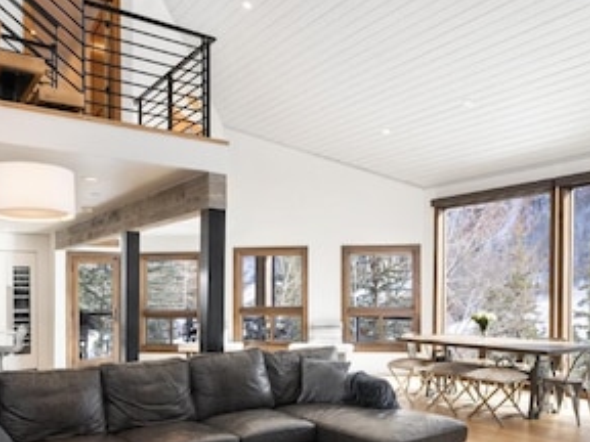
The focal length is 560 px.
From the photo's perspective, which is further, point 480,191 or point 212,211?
point 480,191

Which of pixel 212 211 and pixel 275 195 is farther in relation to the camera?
pixel 275 195

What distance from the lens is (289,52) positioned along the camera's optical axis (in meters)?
6.19

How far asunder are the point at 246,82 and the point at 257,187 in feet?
5.28

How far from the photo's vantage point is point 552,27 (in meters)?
4.75

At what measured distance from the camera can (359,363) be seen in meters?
8.04

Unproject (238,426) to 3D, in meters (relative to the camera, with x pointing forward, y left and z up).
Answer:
(3.46, 0.36, -1.32)

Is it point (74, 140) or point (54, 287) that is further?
point (54, 287)

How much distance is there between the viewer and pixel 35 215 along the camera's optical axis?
3.43 meters

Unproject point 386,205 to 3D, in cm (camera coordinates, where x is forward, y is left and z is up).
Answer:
(840, -135, 18)

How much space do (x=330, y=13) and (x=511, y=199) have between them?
142 inches

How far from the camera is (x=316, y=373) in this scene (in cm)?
426

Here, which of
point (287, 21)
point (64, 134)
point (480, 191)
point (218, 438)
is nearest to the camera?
point (218, 438)

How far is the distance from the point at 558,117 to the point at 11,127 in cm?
500

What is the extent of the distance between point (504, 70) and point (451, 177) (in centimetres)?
269

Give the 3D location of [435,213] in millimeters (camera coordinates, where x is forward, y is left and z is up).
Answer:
(8253, -2045, 65)

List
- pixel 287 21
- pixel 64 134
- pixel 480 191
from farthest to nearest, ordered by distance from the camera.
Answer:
pixel 480 191
pixel 287 21
pixel 64 134

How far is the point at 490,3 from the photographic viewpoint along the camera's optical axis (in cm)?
470

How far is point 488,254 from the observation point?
25.1 ft

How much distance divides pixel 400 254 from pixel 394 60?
3.35 m

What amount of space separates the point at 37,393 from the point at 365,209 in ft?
19.3

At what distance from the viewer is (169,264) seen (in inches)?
346

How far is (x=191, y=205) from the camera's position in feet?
17.0
